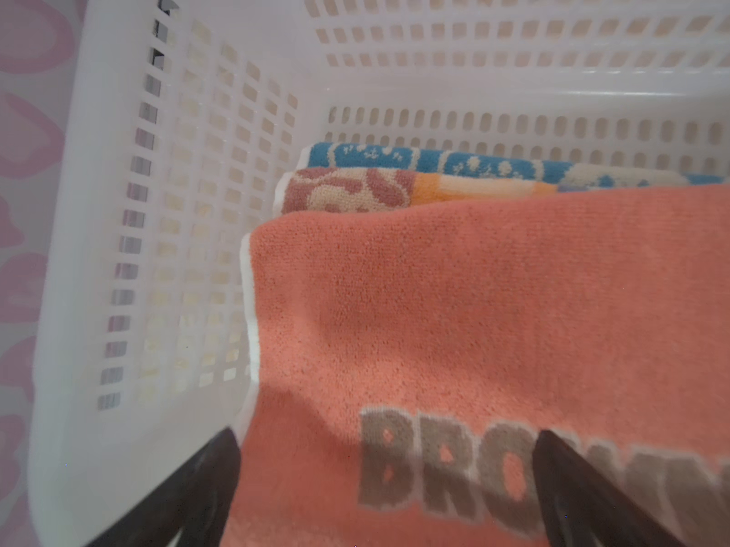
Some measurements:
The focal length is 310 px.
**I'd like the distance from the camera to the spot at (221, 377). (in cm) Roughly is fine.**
It's 17 cm away.

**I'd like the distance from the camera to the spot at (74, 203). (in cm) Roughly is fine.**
It's 11 cm away.

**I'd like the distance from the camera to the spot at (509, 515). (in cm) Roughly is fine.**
It's 11 cm away.

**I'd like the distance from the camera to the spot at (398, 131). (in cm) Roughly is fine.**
It's 18 cm away.

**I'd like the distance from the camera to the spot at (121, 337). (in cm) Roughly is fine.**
It's 13 cm away.

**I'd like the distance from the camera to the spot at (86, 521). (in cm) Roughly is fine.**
It's 12 cm away.

